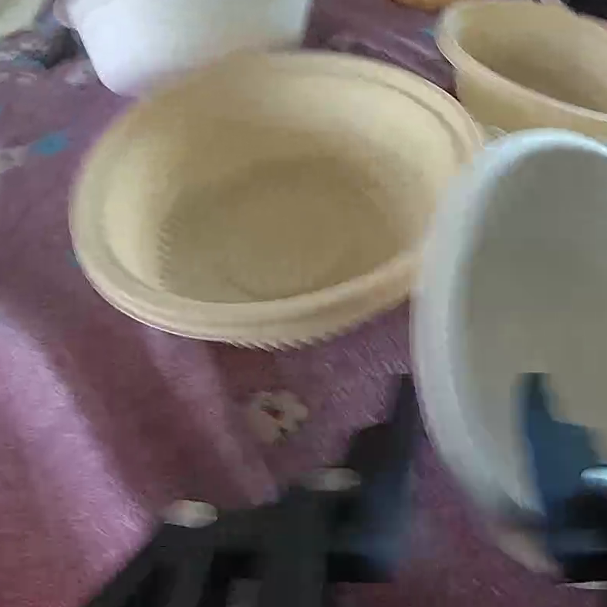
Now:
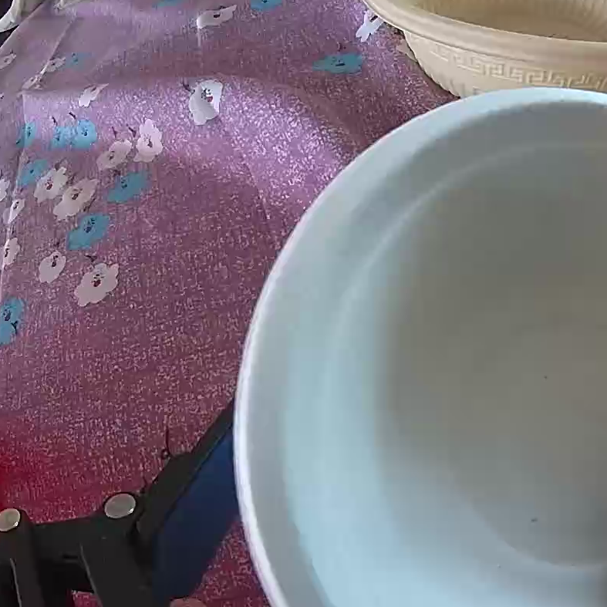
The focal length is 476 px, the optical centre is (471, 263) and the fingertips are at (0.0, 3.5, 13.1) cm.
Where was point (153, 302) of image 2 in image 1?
out of view
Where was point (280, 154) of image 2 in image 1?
[30, 394]
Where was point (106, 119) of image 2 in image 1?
out of view
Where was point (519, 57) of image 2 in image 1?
[203, 333]
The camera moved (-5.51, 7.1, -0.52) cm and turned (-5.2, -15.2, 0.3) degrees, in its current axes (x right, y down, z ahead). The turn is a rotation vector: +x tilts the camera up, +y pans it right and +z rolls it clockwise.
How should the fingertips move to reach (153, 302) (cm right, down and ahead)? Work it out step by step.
Match in image 1: out of view, so can't triangulate
Depth ≈ 12.9 cm
Right of the camera ≈ -10.3 cm
Down from the camera ≈ 1.3 cm
Offset = (right, down, depth) − fingertips = (-10.3, 1.3, 12.9) − (0.0, 3.5, 13.1) = (-10.3, -2.2, -0.2) cm
Is that point where the fingertips would close? no
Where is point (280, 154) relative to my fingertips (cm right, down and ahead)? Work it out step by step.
Match in image 1: (30, 394)
Lens distortion: too large to triangulate
Depth ≈ 14.8 cm
Right of the camera ≈ -6.4 cm
Down from the camera ≈ -3.7 cm
Offset = (right, down, depth) − fingertips = (-6.4, -3.7, 14.8) − (0.0, 3.5, 13.1) = (-6.4, -7.2, 1.7) cm
Is that point where the fingertips would close? no
